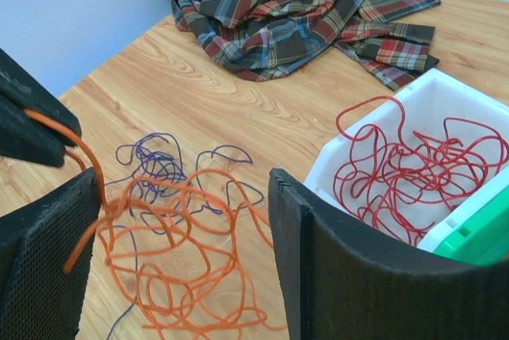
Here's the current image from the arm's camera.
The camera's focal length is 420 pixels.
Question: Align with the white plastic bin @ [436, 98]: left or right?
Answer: right

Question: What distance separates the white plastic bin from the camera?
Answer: approx. 396 millimetres

